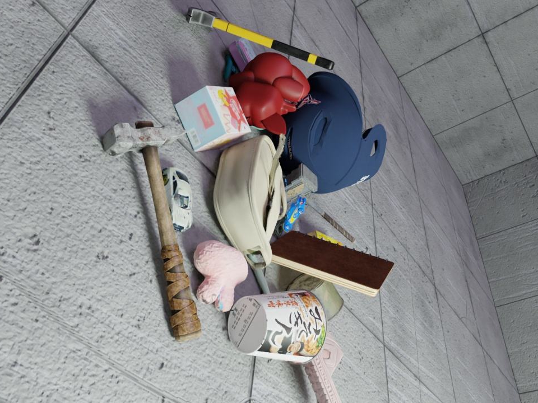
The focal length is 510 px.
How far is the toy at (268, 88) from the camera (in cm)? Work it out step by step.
Edges: (237, 72), (285, 133)
Real size ≈ 15.7 cm
Size in the image = sqrt((285 - 237)^2 + (133 - 72)^2) = 78 px
Distance = focal length * real size / size in the image = 510 * 15.7 / 78 = 102.7 cm
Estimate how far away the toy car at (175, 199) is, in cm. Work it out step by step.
Edges: (173, 167), (186, 230)
Real size ≈ 10.0 cm
Size in the image = sqrt((186 - 173)^2 + (230 - 167)^2) = 64 px
Distance = focal length * real size / size in the image = 510 * 10.0 / 64 = 79.7 cm
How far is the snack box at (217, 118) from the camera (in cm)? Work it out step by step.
Edges: (182, 127), (238, 102)
Real size ≈ 11.1 cm
Size in the image = sqrt((238 - 182)^2 + (127 - 102)^2) = 61 px
Distance = focal length * real size / size in the image = 510 * 11.1 / 61 = 92.8 cm
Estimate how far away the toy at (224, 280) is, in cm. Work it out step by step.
Edges: (220, 242), (221, 311)
Real size ≈ 10.8 cm
Size in the image = sqrt((221 - 220)^2 + (311 - 242)^2) = 69 px
Distance = focal length * real size / size in the image = 510 * 10.8 / 69 = 79.8 cm
